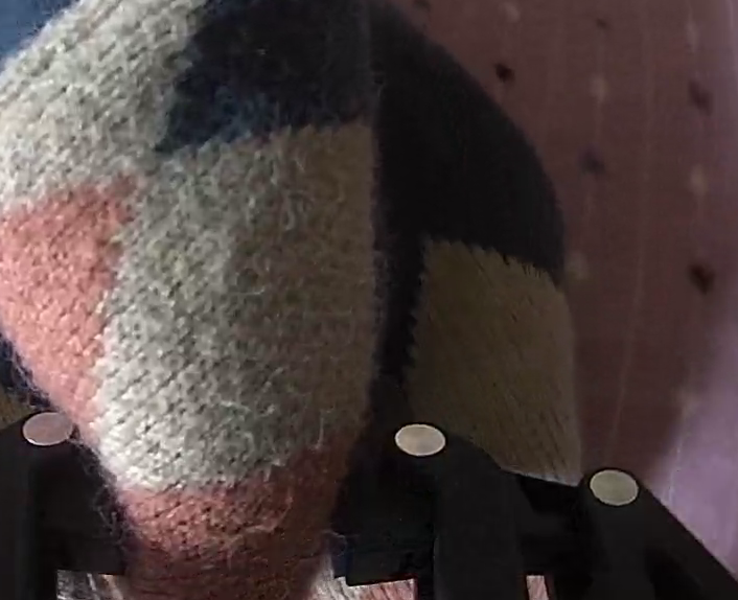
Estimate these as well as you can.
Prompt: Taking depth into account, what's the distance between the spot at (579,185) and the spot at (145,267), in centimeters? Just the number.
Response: 15.9

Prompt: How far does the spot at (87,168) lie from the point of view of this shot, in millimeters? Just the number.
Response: 66

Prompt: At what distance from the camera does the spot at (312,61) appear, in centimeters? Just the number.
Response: 7.2

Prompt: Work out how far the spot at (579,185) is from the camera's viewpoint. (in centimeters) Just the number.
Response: 19.5

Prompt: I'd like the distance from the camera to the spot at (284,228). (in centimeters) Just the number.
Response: 7.3

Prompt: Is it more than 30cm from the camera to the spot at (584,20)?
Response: No

